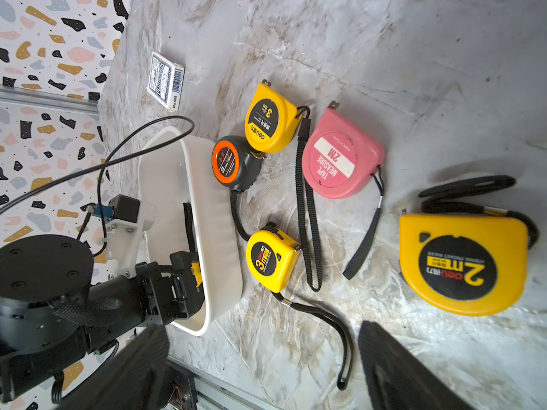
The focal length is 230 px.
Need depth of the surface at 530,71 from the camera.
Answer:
About 5.1 inches.
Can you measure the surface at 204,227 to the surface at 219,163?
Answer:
About 2.8 inches.
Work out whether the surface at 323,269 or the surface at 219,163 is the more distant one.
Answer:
The surface at 219,163.
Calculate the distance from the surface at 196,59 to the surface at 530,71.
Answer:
About 13.9 inches.
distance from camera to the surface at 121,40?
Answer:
About 21.0 inches.
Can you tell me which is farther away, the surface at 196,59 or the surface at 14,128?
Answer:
The surface at 14,128.
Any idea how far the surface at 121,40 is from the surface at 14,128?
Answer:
About 16.4 inches.
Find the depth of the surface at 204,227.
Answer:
About 10.1 inches.
